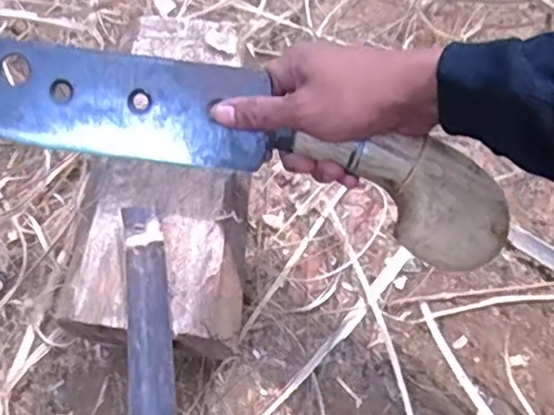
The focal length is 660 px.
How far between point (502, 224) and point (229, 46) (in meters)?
0.256

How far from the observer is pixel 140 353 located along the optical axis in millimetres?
424

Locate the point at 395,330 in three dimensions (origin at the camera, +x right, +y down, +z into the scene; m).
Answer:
(0.105, 0.109, 0.583)

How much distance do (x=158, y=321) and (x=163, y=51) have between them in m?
0.230

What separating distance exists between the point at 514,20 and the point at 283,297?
431mm

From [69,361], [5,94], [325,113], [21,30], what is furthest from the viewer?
[21,30]

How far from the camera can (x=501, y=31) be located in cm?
75.3

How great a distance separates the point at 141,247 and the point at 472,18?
0.503 m

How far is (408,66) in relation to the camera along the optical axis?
0.385m

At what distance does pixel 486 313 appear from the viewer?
590mm

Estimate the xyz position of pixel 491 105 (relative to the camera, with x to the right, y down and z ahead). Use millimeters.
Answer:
(115, -55, 357)

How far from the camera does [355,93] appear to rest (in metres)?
0.393

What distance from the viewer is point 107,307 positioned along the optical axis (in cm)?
44.2

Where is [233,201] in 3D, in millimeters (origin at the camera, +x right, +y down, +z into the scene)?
(-34, -5, 500)

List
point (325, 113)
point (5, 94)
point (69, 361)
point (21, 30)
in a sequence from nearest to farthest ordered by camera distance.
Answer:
point (325, 113) → point (5, 94) → point (69, 361) → point (21, 30)

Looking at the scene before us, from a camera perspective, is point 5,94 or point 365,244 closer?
point 5,94

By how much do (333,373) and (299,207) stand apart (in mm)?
155

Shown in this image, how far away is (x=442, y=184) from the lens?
1.399ft

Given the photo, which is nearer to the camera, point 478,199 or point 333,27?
point 478,199

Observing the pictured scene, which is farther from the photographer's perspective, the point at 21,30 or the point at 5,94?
the point at 21,30

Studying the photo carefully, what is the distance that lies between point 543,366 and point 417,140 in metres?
0.268

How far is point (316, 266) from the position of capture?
606 mm

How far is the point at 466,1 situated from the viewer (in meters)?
0.760
